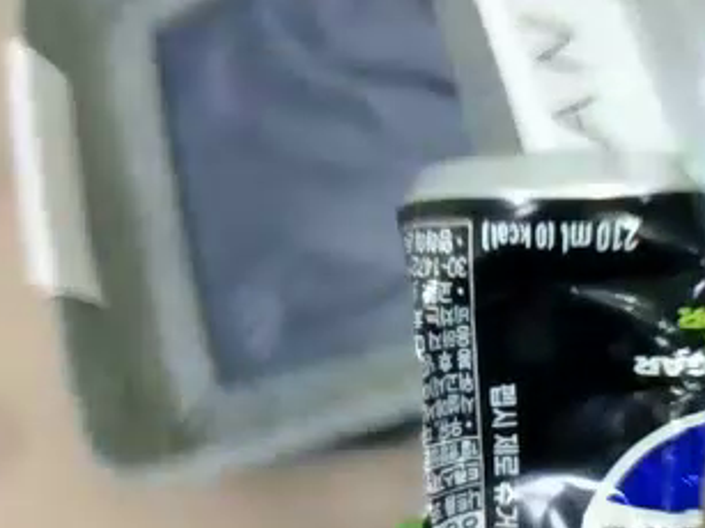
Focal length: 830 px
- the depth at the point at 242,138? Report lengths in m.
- 0.439 metres
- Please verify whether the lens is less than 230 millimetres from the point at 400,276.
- Nope
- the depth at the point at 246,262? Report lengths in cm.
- 42.5 centimetres
